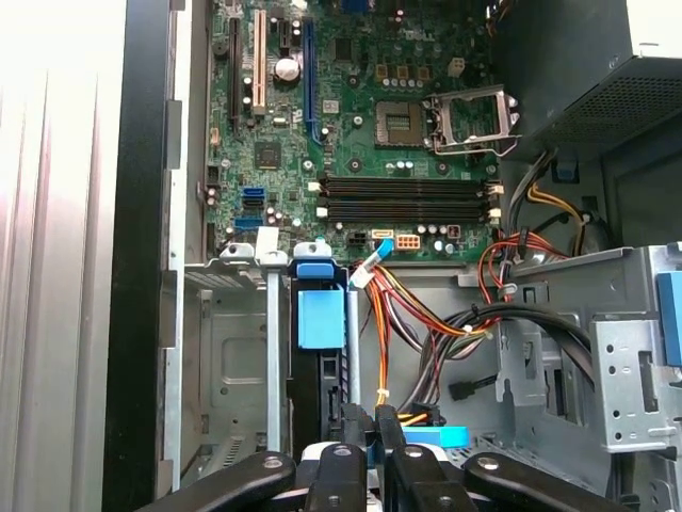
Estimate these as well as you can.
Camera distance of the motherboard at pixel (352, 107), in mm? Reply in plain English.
The z-distance from the camera to the motherboard at pixel (352, 107) is 357 millimeters.
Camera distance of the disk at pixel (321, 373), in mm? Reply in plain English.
The z-distance from the camera to the disk at pixel (321, 373) is 193 millimeters.
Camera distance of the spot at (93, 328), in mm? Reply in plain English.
The z-distance from the camera to the spot at (93, 328) is 328 millimeters.
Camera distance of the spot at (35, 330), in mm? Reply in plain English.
The z-distance from the camera to the spot at (35, 330) is 323 millimeters.
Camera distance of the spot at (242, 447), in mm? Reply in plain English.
The z-distance from the camera to the spot at (242, 447) is 293 millimeters.
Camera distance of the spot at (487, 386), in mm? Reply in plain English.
The z-distance from the camera to the spot at (487, 386) is 350 millimeters.
